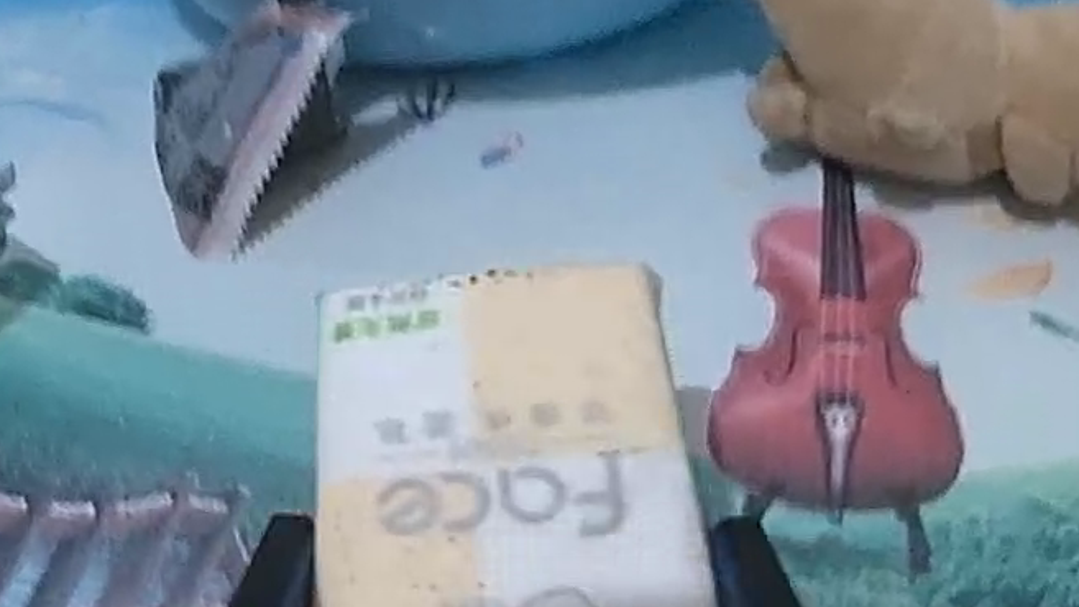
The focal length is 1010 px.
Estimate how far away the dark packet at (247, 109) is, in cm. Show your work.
Physical size ≈ 5.6 cm
Edges: (168, 194), (339, 12)
Size in pixels = √((339 - 168)² + (194 - 12)²) = 250 px
Distance = focal length × physical size / size in pixels = 1010 × 5.6 / 250 = 22.6 cm
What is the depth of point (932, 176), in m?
0.198
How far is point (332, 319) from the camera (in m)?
0.128
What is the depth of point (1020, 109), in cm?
18.0
